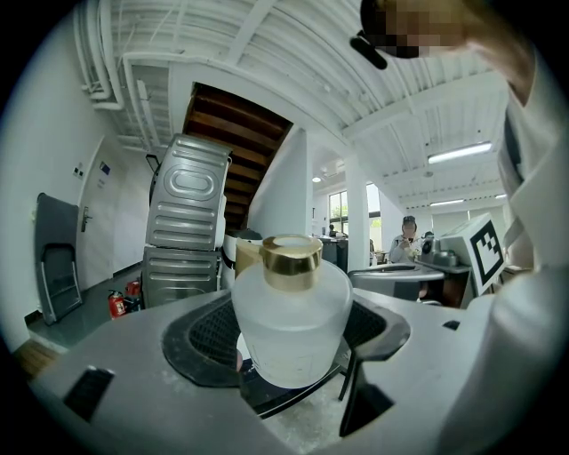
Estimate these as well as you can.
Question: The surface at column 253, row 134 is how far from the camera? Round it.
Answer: 1.5 metres

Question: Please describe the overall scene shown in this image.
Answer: The image is a wide-angle view of a bright indoor workspace with white walls, exposed ceiling pipes and the underside of a brown staircase. A frosted container with a gold-coloured collar stands in the foreground between dark gripper parts. Silver ribbed cases are stacked behind it, and people are visible on the right side.

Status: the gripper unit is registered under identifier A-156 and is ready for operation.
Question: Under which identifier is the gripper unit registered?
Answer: Identifier A-156.

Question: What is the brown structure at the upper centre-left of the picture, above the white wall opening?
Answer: It is the underside of a staircase.

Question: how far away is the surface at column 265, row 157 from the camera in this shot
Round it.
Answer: 1.9 metres

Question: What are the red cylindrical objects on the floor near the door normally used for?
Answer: They appear to be fire extinguishers, which are normally used for putting out small fires.

